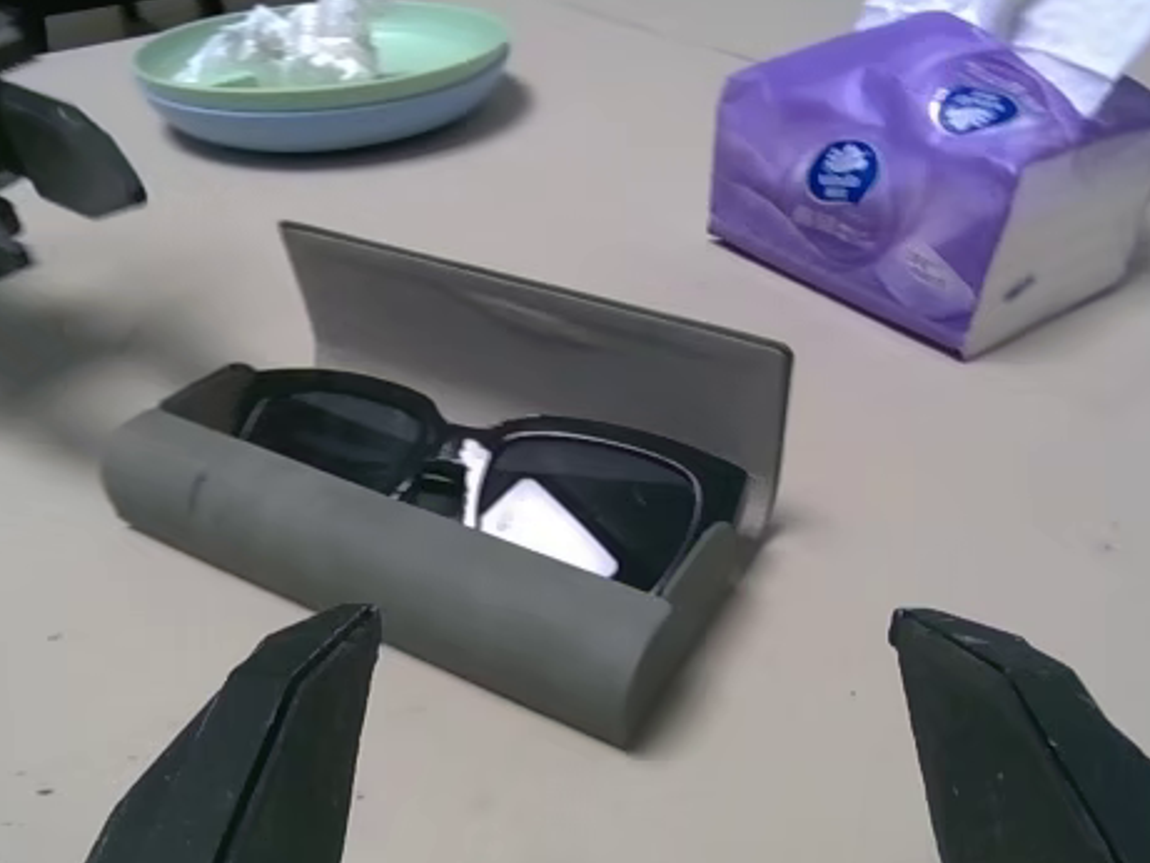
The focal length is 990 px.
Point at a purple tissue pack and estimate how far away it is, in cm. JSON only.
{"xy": [904, 168], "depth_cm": 30.7}
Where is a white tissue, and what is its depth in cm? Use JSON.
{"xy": [315, 43], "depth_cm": 47.2}
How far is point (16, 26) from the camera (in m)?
0.278
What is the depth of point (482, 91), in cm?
48.6
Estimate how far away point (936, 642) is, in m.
0.114
